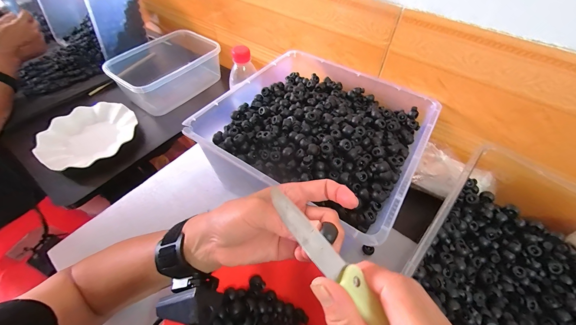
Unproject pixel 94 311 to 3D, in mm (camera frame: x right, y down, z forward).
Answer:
(-222, 172, 280)

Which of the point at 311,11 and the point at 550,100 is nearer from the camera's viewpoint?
the point at 550,100

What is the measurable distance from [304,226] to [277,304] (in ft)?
0.724

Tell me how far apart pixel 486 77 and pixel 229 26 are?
1.751 feet

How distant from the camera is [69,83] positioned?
60.8 centimetres

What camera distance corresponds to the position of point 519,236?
336 mm

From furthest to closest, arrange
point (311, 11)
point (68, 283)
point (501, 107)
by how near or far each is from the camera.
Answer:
point (311, 11), point (501, 107), point (68, 283)

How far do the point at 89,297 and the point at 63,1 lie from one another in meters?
0.839

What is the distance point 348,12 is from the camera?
0.411m

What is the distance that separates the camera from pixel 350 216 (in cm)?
31.6

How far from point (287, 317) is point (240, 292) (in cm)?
7.0

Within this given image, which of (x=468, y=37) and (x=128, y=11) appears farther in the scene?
(x=128, y=11)

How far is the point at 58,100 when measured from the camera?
57.9 cm

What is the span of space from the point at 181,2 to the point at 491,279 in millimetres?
917

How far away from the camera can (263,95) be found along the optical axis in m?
0.453

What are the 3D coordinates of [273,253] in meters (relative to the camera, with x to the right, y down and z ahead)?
(-0.014, 0.086, 0.228)

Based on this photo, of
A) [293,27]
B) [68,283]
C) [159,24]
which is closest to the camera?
[68,283]

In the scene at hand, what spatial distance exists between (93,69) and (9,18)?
0.158 m

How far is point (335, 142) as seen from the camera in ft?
1.173

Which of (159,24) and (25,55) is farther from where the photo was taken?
(159,24)

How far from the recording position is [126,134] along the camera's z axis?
52.5 cm

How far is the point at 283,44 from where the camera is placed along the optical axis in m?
0.541

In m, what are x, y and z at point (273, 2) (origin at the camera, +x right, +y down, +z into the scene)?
(-0.030, -0.316, 0.480)
